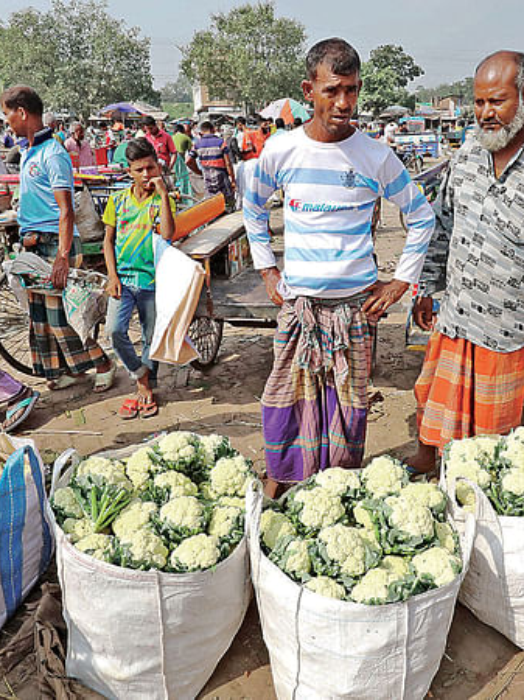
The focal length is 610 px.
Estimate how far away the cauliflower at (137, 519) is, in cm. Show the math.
Opposite edges: (111, 526), (158, 508)
True size ≈ 18.4 cm
Size in the image = √((158 - 111)² + (526 - 508)²) = 50 px
Distance from the camera = focal length × true size / size in the image = 610 × 18.4 / 50 = 224.5 cm
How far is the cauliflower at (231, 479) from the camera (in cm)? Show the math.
Opposite edges: (208, 476), (255, 476)
True size ≈ 19.6 cm
Size in the image = 255 - 208 = 47 px
Distance from the camera = focal length × true size / size in the image = 610 × 19.6 / 47 = 254.4 cm
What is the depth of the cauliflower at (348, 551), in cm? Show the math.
Opposite edges: (316, 550), (381, 550)
True size ≈ 21.8 cm
Size in the image = 381 - 316 = 65 px
Distance from the camera = focal length × true size / size in the image = 610 × 21.8 / 65 = 204.6 cm
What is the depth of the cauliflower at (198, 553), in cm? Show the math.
Opposite edges: (168, 561), (219, 545)
True size ≈ 17.8 cm
Size in the image = √((219 - 168)² + (561 - 545)²) = 53 px
Distance from the camera = focal length × true size / size in the image = 610 × 17.8 / 53 = 204.9 cm
